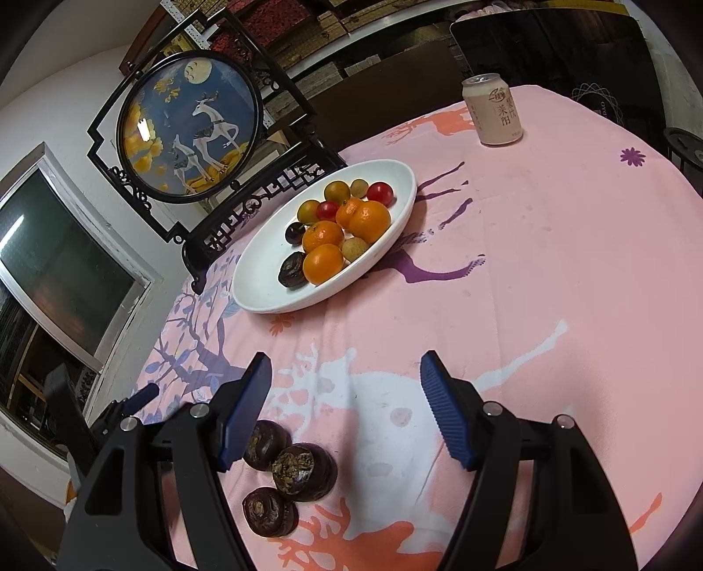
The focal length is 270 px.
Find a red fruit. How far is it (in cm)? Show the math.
Position in the image: (379, 191)
Edges: (368, 187), (393, 197)
Size in pixels = √((393 - 368)² + (197 - 187)²) = 27 px
True size ≈ 3.0 cm
Distance from the camera = focal length · true size / size in pixels = 270 · 3.0 / 27 = 30.0 cm
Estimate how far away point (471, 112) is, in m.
0.26
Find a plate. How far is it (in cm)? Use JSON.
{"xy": [257, 292], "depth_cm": 31.5}
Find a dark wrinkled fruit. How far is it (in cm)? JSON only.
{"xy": [269, 439], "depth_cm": 16.3}
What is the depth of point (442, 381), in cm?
9.4
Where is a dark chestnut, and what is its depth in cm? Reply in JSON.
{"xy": [303, 471], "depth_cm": 13.3}
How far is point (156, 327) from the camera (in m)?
1.08
